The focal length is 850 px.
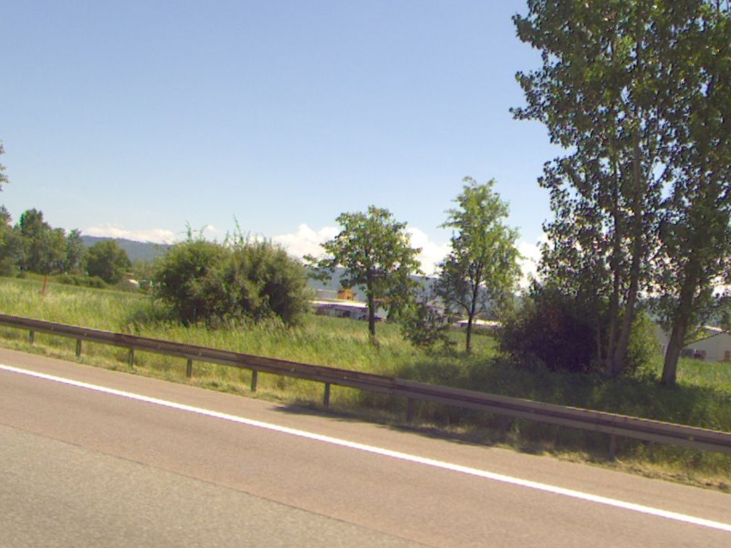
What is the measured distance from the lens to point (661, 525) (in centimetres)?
818

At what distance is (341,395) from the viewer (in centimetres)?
1879

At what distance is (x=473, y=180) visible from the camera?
79.6 feet

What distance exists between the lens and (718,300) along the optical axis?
1720 cm

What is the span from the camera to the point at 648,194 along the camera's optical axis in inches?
738

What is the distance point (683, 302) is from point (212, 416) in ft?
35.5

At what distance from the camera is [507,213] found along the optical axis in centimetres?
2417

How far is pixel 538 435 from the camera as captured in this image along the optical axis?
15588 millimetres

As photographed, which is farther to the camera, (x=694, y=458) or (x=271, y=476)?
(x=694, y=458)

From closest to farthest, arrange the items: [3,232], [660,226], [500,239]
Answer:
[660,226] < [500,239] < [3,232]

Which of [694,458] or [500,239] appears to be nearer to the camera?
[694,458]

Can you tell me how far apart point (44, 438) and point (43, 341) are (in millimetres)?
17154

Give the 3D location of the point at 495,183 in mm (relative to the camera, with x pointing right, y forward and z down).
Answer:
(3639, 23536, -2410)

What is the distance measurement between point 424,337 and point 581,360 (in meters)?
4.47

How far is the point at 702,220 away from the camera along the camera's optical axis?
54.3 ft

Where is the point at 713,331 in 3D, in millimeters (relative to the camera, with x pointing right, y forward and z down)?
(7532, 17562, 1174)

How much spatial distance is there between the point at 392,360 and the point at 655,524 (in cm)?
1265

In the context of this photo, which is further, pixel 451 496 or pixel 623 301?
pixel 623 301

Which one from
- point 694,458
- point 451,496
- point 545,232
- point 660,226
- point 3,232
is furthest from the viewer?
point 3,232

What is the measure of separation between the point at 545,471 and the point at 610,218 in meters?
10.1

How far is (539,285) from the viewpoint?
20.5 metres

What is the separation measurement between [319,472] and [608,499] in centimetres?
336

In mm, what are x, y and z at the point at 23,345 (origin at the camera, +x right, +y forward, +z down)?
(-9222, 24371, 1936)
